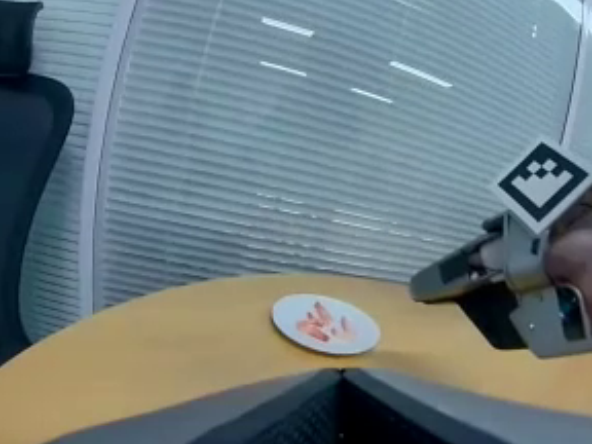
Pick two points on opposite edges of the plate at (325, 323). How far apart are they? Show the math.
Physical span ~ 15.6 cm
Opposite edges: (272, 307), (377, 342)
Span in pixels = sqrt((377 - 272)**2 + (342 - 307)**2) = 111 px
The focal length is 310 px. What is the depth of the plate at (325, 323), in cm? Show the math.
Distance from the camera = focal length * physical span / span in pixels = 310 * 15.6 / 111 = 43.6 cm
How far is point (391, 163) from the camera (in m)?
0.67
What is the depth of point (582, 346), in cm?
16.2
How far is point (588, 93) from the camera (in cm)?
74.5
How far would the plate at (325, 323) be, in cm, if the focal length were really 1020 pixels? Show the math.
Distance from the camera = focal length * physical span / span in pixels = 1020 * 15.6 / 111 = 143.4 cm
